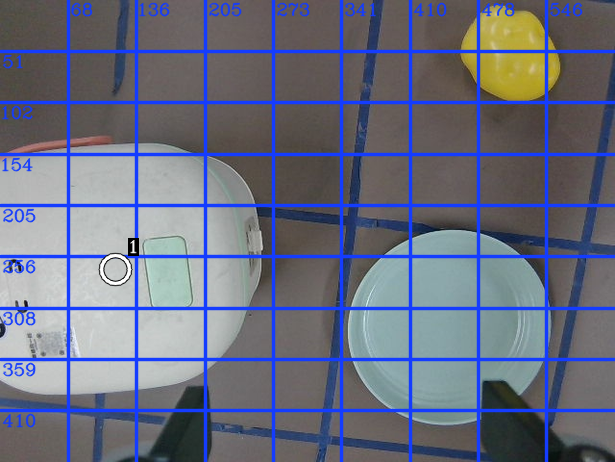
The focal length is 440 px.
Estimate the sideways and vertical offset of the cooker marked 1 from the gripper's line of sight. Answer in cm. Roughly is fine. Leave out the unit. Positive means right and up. [-13, 3]
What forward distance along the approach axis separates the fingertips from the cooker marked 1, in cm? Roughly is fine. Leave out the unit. 11
